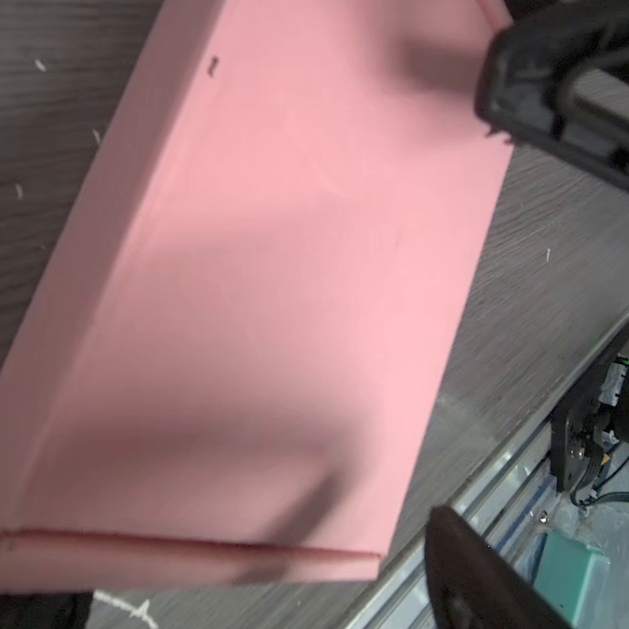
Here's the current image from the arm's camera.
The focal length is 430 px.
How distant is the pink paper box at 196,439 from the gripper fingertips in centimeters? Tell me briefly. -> Looks like 3.0 centimeters.
